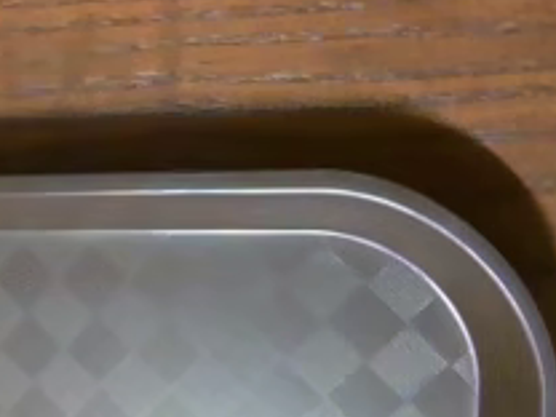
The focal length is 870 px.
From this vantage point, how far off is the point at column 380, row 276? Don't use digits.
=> one hundred ninety-two millimetres
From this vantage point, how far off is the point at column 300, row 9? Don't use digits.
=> one hundred eighty-eight millimetres
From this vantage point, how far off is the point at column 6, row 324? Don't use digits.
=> two hundred six millimetres
